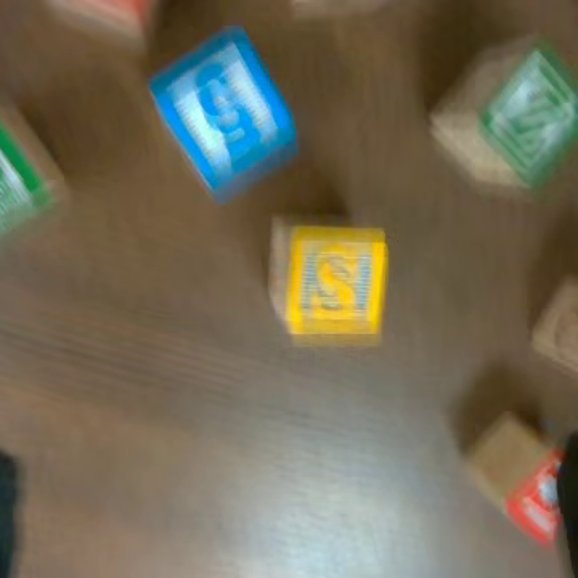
The wooden cube seen at (514, 463) is the target. Which way does the block seen at (222, 106) have to move in the image to reach it, right or left?
=> right
In the camera frame, which vertical direction should the end effector take to avoid the block seen at (222, 106): down or up?
=> down
Compared to the block seen at (222, 106), is the wooden cube seen at (514, 463) down or up on screen?
=> down
